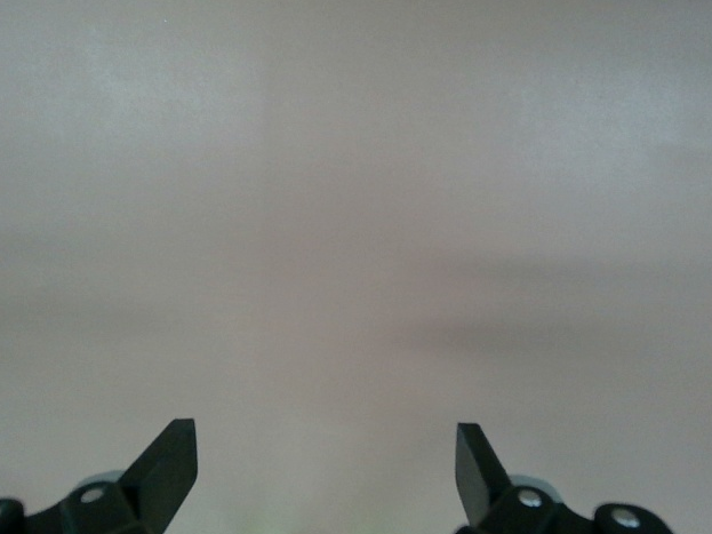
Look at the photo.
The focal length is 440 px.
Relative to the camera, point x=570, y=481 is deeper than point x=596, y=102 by 120 mm.
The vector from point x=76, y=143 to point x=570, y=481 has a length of 786 mm.
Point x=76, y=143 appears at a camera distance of 511 mm.
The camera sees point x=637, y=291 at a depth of 559 mm.
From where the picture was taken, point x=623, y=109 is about 508 mm away.
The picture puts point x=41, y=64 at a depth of 490 mm.
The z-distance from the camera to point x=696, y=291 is 558 mm.
